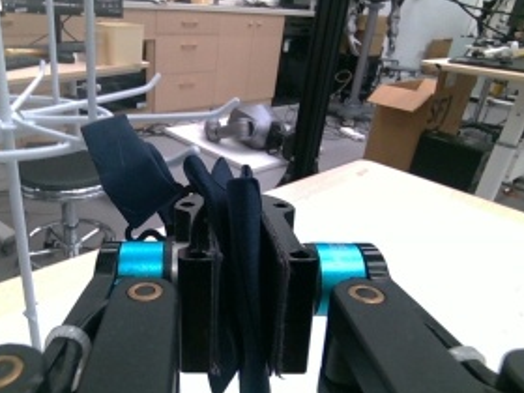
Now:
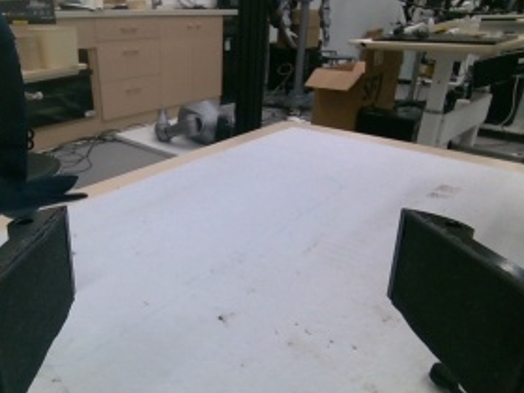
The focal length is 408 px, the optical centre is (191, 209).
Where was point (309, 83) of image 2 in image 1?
[372, 99]
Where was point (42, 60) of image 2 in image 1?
[107, 57]
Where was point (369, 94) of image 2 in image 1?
[435, 117]
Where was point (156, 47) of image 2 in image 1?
[214, 44]
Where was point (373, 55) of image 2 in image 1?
[445, 76]
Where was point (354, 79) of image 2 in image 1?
[422, 100]
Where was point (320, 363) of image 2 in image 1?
out of view
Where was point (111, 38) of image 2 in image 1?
[171, 31]
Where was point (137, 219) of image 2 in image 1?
hidden
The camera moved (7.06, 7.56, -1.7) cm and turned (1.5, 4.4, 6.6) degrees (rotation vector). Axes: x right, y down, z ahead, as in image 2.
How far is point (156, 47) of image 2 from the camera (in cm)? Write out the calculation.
Match in image 1: (214, 44)
Lens distortion: small
With the camera's turn undone = (214, 44) rotated by (-1.5, -4.4, -6.6) degrees = (164, 56)
Parallax in y = 56 − 47 = 9 px, too small to triangulate
Depth ≈ 311.7 cm
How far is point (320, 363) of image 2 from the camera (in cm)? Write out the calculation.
Match in image 1: out of view, so can't triangulate
Depth ≈ 24.8 cm
